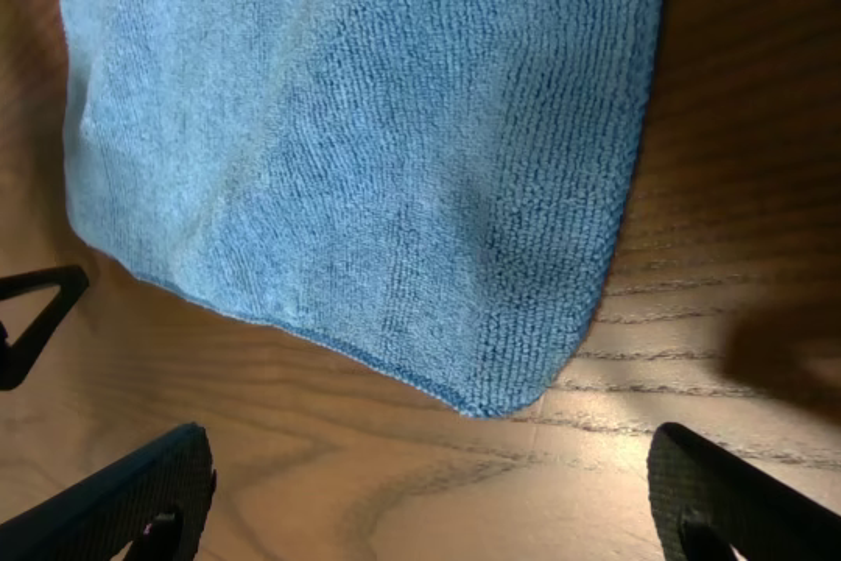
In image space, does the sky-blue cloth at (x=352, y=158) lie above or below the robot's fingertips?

above

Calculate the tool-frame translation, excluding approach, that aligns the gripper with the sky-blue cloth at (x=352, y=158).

2.2 cm to the left, 4.0 cm up

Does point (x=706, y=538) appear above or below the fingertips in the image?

below

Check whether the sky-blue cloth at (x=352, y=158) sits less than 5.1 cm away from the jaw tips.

no

